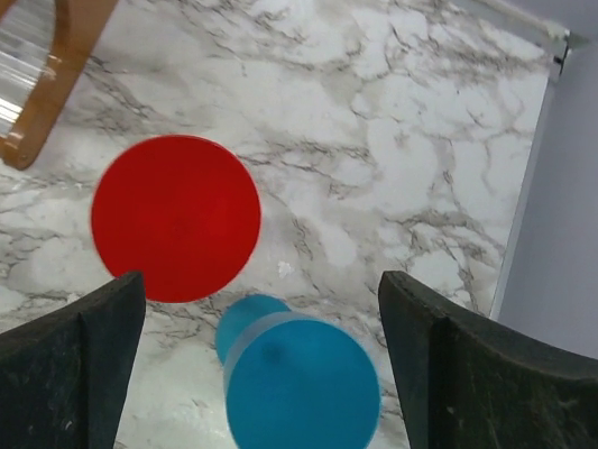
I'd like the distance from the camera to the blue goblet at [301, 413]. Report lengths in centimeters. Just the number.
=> 24.9
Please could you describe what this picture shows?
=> Two black gripper fingers reach over a marble-patterned surface holding a red disc and a blue rounded object, with part of a brown wooden item at the upper left and a grey panel on the right.
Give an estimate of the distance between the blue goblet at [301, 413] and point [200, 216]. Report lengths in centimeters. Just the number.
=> 12.5
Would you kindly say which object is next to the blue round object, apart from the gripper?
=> A flat, round red disc is next to the blue object.
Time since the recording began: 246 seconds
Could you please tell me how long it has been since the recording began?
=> 246 seconds
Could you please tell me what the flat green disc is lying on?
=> The disc is red; it's on a marble-patterned surface.
